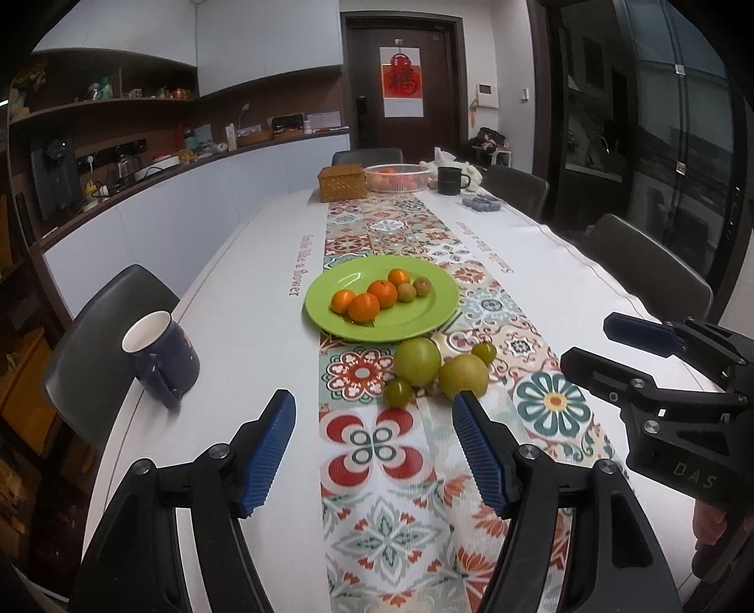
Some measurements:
Reading the image from its left edge, does the big green fruit at <417, 360> come later than the black mug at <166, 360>?
(1) yes
(2) no
=> (1) yes
From the camera, which is not to the left of the other, the big green fruit at <417, 360> or the black mug?
(1) the black mug
(2) the big green fruit
=> (2) the big green fruit
